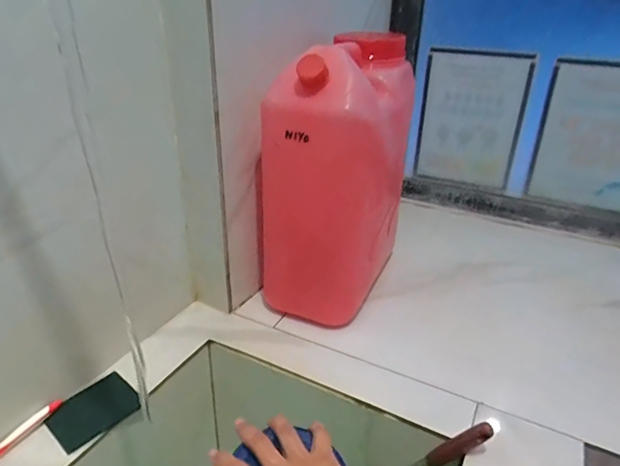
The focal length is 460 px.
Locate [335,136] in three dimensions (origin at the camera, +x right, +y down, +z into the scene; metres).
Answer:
(0.033, -0.124, 0.594)

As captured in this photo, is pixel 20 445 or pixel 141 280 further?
pixel 141 280

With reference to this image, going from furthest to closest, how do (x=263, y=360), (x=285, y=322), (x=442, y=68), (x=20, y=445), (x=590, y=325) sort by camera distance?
(x=442, y=68)
(x=590, y=325)
(x=285, y=322)
(x=263, y=360)
(x=20, y=445)

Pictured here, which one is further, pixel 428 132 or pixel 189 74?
pixel 428 132

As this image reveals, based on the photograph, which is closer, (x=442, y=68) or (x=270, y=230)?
(x=270, y=230)

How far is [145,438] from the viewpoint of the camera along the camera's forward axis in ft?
2.593

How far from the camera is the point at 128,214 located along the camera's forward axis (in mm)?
673

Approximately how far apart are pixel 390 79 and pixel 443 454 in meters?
0.540

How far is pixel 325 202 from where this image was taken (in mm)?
651

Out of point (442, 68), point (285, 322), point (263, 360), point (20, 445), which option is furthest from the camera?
point (442, 68)

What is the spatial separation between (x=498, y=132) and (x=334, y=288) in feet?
1.958

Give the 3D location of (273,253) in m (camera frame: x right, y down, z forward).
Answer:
(-0.059, 0.032, 0.728)

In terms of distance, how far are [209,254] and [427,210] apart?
2.206ft

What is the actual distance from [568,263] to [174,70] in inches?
39.44

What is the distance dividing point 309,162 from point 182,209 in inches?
9.18

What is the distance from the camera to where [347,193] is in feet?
2.109

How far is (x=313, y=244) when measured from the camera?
0.691 m

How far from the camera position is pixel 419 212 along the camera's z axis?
1229 millimetres

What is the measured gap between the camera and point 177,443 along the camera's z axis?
806 millimetres

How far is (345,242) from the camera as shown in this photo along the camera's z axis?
26.85 inches

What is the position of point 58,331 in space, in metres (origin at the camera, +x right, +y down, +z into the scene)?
(-0.323, 0.126, 0.589)

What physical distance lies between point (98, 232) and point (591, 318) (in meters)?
0.874

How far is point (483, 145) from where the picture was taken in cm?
108.9
